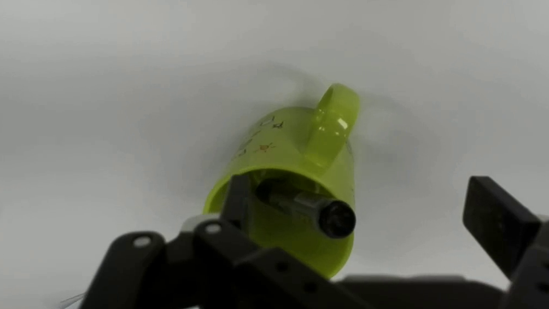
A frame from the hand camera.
The yellow mug @ (x=283, y=135) lies at a distance from the spot at pixel (x=483, y=269) of about 213 millimeters.
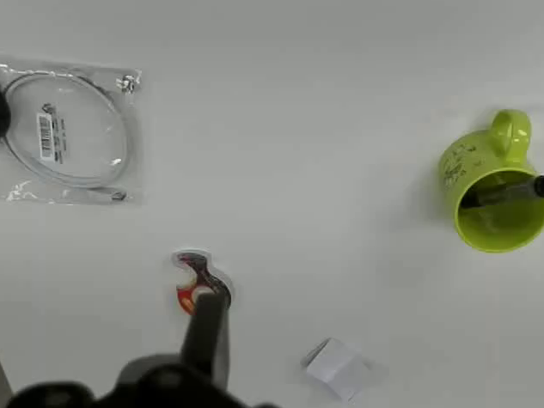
The black marker @ (x=510, y=191) lies at a distance from the spot at pixel (x=267, y=59) of about 256 millimeters.
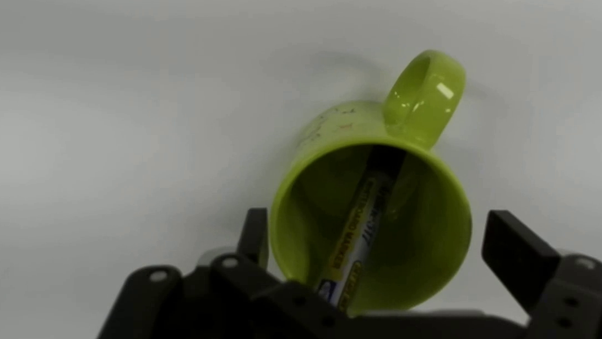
The spot at pixel (x=577, y=301) lies at a distance from the marker @ (x=363, y=224) of about 113 millimeters.
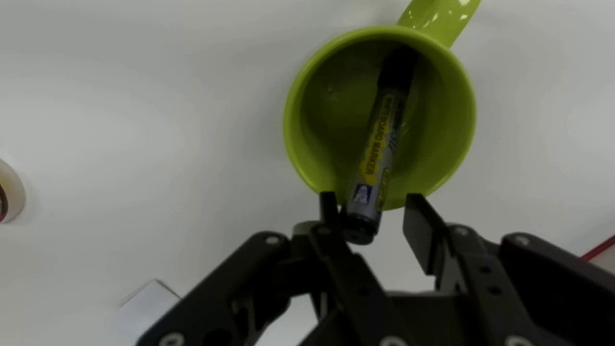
The spot at pixel (x=246, y=137) lies at a distance from the spot at pixel (x=45, y=270) of about 247 millimeters.
